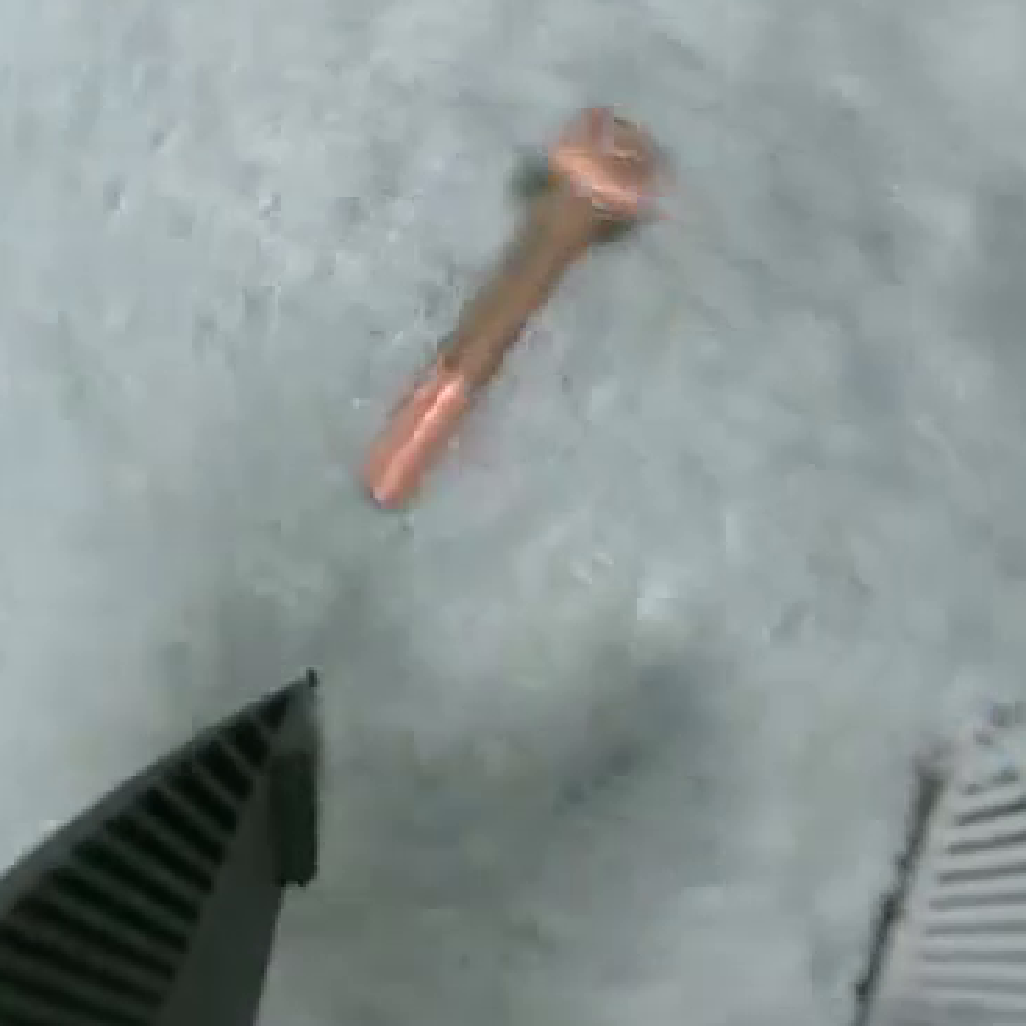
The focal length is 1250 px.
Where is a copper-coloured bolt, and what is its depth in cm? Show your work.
Position in the image: (496, 329)
Edge pixels: (373, 443), (639, 125)
Apparent size = √((639 - 373)² + (443 - 125)²) = 415 px
Actual size ≈ 7.0 cm
Depth = focal length × actual size / apparent size = 1250 × 7.0 / 415 = 21.1 cm
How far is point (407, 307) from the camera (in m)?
0.22
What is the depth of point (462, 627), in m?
0.22
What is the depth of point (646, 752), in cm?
20.4
